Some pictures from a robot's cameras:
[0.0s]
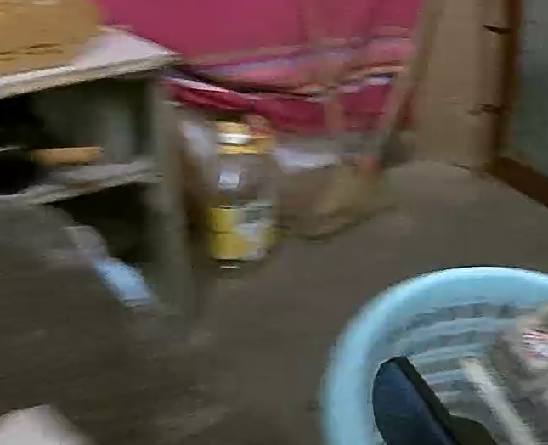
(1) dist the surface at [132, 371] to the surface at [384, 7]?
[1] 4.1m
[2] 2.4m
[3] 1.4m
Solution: 3
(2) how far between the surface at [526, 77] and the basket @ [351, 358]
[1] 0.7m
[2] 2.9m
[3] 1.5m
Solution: 3
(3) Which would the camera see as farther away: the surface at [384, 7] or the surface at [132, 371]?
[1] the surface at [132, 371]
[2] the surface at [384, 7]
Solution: 2
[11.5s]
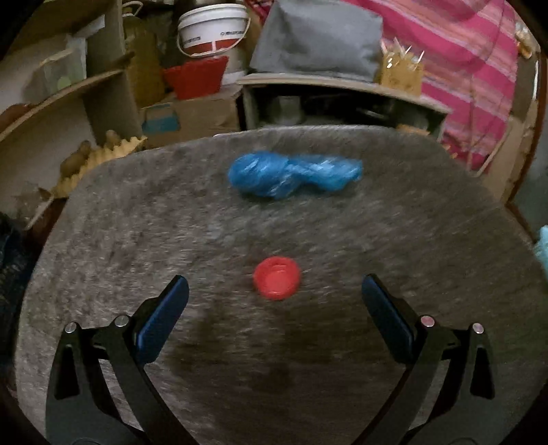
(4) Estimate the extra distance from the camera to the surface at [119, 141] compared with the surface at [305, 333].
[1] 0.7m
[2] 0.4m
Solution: 2
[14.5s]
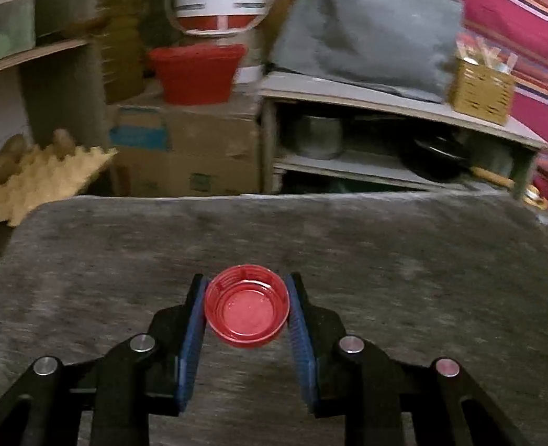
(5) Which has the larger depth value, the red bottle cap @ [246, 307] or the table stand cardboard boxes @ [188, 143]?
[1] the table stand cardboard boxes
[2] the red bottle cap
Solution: 1
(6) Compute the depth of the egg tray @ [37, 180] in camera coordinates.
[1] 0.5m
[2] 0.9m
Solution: 1
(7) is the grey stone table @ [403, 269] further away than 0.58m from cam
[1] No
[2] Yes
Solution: 1
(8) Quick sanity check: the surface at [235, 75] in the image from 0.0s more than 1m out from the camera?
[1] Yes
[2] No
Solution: 1
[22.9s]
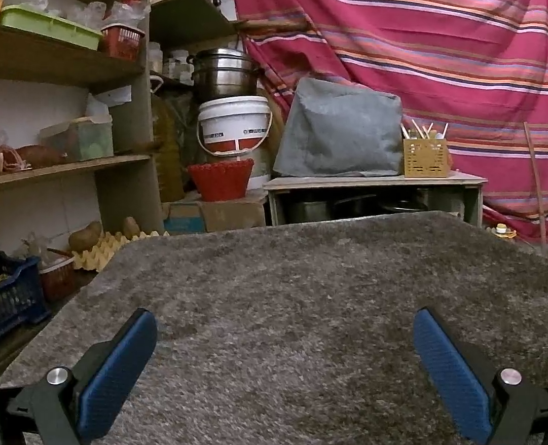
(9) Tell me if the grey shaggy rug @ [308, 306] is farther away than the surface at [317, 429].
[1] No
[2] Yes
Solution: 2
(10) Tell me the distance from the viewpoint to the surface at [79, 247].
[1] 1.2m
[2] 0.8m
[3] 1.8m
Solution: 2
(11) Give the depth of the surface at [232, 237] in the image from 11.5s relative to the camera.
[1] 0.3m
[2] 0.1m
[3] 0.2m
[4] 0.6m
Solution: 3
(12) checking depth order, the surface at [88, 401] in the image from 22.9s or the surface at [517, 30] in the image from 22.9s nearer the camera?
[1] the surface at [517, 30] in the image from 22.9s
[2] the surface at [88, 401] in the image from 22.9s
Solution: 2
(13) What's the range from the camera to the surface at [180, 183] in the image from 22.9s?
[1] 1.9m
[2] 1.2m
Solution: 2
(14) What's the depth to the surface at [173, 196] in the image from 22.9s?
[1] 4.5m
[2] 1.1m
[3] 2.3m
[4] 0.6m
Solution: 2
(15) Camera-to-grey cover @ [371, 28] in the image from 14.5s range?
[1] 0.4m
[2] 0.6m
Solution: 2
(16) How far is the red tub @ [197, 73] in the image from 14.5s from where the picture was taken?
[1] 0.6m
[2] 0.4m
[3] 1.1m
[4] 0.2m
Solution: 1
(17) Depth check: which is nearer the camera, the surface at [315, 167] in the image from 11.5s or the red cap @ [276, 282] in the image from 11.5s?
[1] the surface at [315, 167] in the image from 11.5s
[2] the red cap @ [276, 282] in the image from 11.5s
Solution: 2
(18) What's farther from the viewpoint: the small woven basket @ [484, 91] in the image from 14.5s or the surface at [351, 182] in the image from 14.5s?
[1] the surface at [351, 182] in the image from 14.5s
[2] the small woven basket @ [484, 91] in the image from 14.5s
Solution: 1
